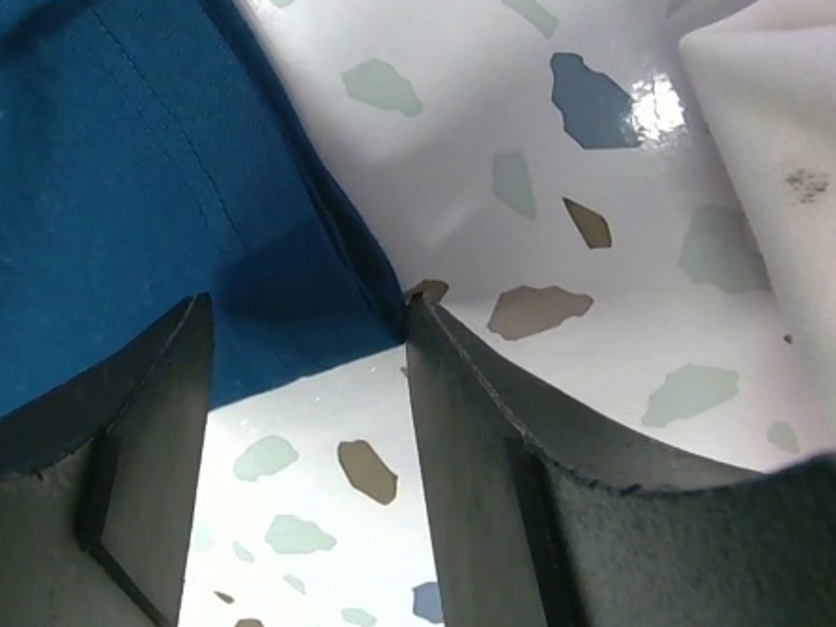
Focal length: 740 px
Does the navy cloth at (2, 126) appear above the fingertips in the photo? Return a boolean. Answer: true
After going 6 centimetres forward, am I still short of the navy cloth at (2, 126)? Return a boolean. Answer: false
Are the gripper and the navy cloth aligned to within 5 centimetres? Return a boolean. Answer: false
